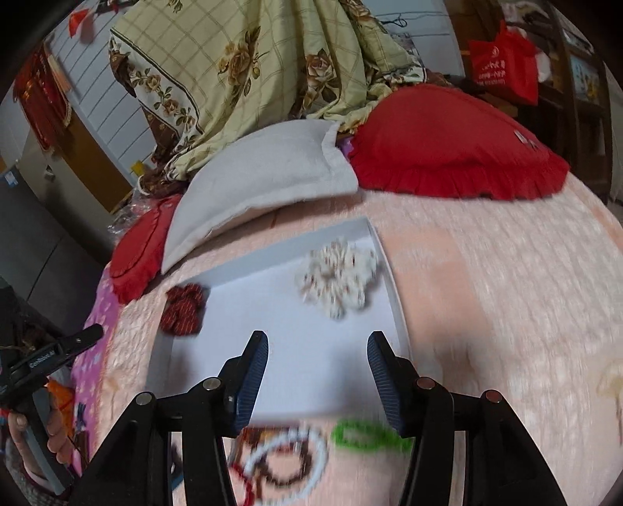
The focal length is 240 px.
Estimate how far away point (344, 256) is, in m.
0.25
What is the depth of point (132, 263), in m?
0.44
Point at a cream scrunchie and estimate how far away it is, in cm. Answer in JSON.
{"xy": [338, 278], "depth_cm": 23.8}
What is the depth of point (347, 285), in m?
0.23
